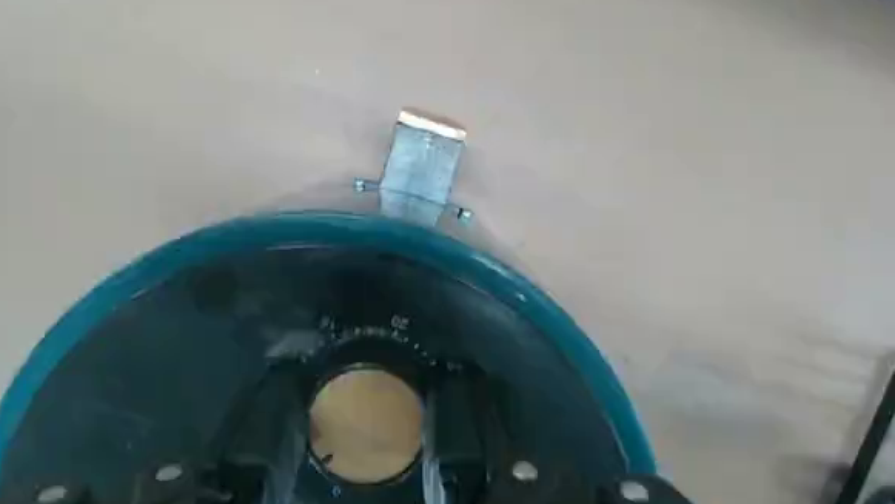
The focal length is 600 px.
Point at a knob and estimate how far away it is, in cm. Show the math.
Position in the image: (364, 421)
Edges: (365, 369), (365, 483)
Size in pixels = 483 - 369 = 114 px
Actual size ≈ 3.0 cm
Distance from the camera = focal length * actual size / size in pixels = 600 * 3.0 / 114 = 15.8 cm
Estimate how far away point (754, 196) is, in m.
0.427
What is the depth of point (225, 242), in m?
0.172
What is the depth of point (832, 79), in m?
0.423
